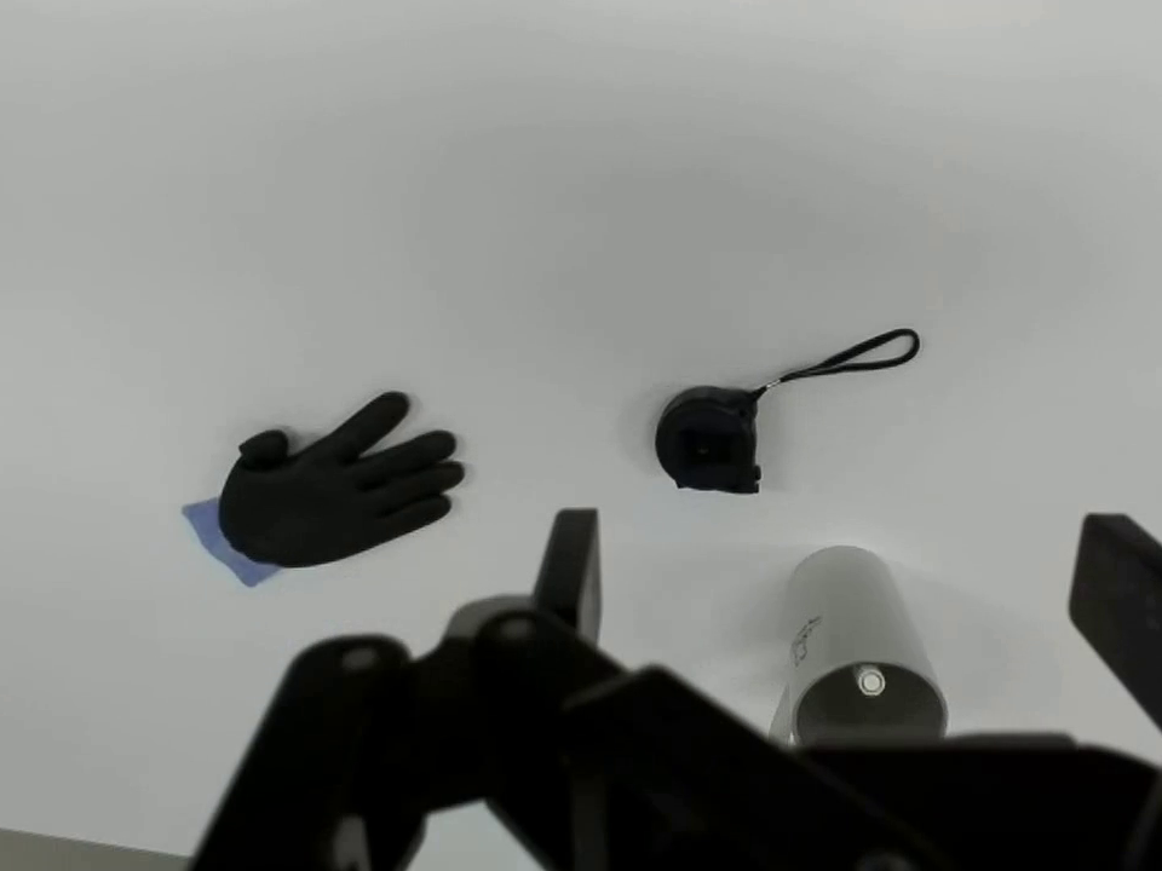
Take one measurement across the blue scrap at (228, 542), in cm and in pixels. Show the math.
Real size ≈ 7.1 cm
Endpoints: (191, 503), (264, 580)
Apparent size = √((264 - 191)² + (580 - 503)²) = 106 px
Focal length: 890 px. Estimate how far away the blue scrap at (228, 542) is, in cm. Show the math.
Distance from the camera = focal length × real size / apparent size = 890 × 7.1 / 106 = 59.6 cm
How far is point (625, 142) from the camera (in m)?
0.48
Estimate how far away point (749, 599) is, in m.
0.61
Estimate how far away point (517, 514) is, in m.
0.59
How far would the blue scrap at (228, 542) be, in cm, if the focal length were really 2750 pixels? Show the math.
Distance from the camera = focal length × real size / apparent size = 2750 × 7.1 / 106 = 184.2 cm
